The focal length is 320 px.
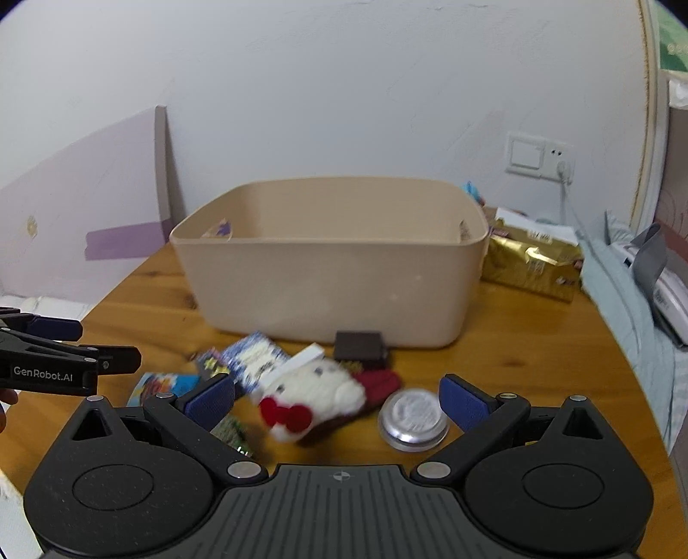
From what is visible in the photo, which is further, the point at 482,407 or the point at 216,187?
the point at 216,187

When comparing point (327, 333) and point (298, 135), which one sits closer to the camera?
point (327, 333)

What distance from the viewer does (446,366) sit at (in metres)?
0.284

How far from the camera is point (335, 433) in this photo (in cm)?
23.5

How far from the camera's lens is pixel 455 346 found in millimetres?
304

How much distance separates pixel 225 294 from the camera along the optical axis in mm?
289

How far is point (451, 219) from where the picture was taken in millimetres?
372

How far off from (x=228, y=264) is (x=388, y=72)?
1.750 feet

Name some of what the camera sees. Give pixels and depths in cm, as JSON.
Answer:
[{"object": "beige bin", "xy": [327, 275], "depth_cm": 25.1}, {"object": "plush toy", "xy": [310, 398], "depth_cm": 21.0}]

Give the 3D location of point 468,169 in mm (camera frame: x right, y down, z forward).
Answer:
(270, -284, 607)

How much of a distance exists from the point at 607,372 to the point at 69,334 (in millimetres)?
522

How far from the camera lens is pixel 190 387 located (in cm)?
24.9

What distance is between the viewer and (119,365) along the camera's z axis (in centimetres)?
17.0

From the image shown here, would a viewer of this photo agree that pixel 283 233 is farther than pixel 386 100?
No

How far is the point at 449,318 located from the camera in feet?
0.880

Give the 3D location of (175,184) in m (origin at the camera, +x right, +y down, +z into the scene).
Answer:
(-0.440, -0.312, 0.728)

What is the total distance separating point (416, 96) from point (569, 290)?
1.542ft

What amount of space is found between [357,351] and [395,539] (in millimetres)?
225
